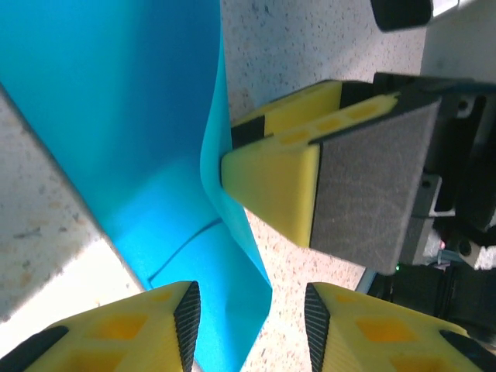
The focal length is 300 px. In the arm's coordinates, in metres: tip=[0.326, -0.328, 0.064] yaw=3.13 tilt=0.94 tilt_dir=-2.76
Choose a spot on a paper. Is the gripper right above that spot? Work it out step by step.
Paper: pixel (117, 117)
Going straight down, the gripper lands at: (156, 256)
Error right in the image ≈ -0.014 m
Error up in the image ≈ 0.056 m
Image right, in the arm's axes = (cos(yaw), sin(yaw)) = (cos(3.13), sin(3.13)) = (-1.000, 0.012)
Image up, in the arm's axes = (-sin(yaw), cos(yaw)) = (-0.012, -1.000)
Move = error right · image right + error up · image up = -0.014 · (-1.000, 0.012) + 0.056 · (-0.012, -1.000) = (0.013, -0.056) m
New position = tip + move = (0.326, -0.328) + (0.013, -0.056) = (0.339, -0.384) m
Length of the move = √(0.013² + (-0.056)²) = 0.057 m
Lined up (within 0.02 m)? 0.057 ≥ 0.02, so no
